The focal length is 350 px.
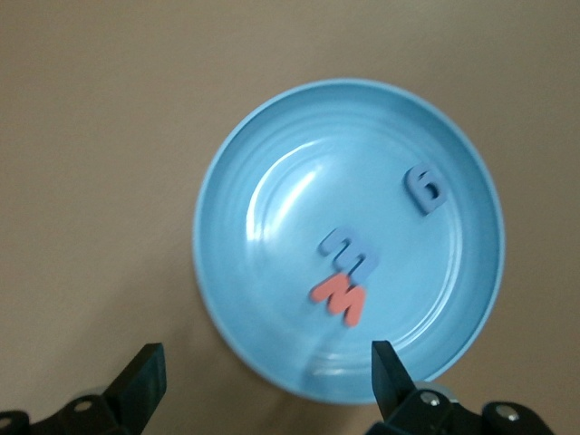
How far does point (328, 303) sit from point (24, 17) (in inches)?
10.41

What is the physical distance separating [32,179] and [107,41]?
101mm

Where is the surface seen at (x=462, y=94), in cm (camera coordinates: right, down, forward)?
(13.1, -9.6, 26.8)

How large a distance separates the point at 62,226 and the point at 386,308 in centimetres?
21.1

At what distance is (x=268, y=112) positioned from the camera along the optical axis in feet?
0.712

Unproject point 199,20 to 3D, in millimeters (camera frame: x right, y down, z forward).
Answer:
(-63, -137, 239)

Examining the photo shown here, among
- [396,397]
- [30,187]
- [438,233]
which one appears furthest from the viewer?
[438,233]

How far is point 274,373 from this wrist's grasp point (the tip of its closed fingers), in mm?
46

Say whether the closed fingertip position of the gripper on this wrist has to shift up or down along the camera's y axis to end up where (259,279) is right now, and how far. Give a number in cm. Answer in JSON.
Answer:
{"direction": "up", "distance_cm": 2.1}

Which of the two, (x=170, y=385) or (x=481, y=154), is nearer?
(x=170, y=385)

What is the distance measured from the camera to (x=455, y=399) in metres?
0.241

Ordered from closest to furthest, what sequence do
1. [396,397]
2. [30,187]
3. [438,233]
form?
[396,397] → [30,187] → [438,233]

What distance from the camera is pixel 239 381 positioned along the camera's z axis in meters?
0.219

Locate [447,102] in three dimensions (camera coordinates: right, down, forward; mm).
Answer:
(118, -88, 265)

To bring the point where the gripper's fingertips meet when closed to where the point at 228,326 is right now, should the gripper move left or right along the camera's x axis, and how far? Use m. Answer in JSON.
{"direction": "left", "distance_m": 0.025}

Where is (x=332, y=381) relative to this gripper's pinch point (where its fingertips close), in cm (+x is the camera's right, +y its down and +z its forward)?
(3.5, 3.9, 4.8)

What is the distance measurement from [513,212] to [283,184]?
178 millimetres

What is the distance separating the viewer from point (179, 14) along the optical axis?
0.778 ft

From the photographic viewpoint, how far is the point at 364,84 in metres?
0.225

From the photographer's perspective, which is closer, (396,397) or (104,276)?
(396,397)

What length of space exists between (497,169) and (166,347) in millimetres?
267

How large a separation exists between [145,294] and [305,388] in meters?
0.112

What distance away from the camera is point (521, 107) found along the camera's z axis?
0.904 ft

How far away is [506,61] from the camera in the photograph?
278mm

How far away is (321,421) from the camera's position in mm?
224

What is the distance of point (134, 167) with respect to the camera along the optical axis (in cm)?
22.2
